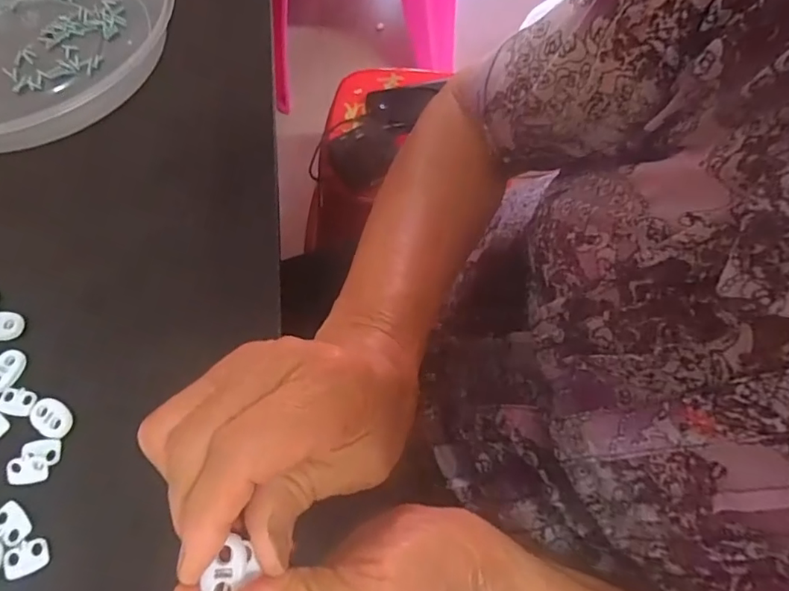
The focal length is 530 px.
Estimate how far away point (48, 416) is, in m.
0.27
